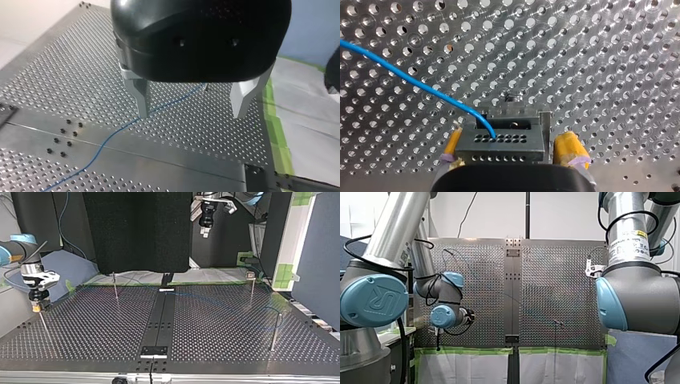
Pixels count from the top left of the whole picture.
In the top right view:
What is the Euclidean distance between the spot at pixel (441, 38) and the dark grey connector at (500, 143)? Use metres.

0.147 m

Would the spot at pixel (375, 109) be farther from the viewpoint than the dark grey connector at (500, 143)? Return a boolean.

True

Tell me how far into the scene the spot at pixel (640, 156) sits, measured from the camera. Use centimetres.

29.5 cm

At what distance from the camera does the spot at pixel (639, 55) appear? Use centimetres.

23.7 cm

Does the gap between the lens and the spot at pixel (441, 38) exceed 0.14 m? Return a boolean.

True

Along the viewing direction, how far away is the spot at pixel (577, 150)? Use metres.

0.117 m

